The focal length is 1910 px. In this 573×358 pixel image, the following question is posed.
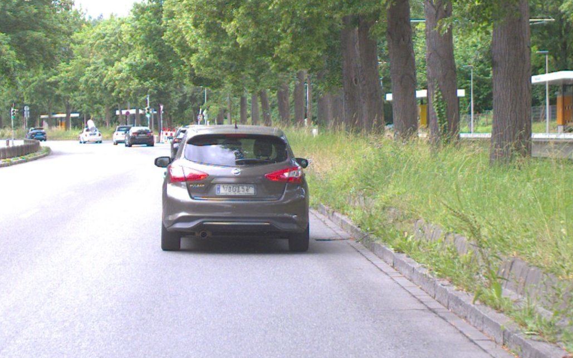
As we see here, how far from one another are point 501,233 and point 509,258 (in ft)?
8.91

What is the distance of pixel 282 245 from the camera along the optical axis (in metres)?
23.9

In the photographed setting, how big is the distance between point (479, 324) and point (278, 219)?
23.3 ft

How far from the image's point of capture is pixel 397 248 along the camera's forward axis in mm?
21961

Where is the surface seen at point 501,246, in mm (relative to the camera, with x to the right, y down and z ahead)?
(1775, 555, 15845)

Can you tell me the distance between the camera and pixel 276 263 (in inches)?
824

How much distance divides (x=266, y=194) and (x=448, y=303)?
221 inches

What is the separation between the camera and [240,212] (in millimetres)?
21600

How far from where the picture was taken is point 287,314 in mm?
15347

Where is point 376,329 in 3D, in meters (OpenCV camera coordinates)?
(0.67, 1.12, 14.24)

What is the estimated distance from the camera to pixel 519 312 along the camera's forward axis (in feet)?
46.0

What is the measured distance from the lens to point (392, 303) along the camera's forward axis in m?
16.5

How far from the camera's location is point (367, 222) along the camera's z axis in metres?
26.6

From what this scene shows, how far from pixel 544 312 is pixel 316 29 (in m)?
39.9

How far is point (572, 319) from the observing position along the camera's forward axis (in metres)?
12.7

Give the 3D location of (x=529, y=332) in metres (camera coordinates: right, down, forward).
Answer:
(1.64, 1.03, 12.94)

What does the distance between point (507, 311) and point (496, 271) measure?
1.76 ft
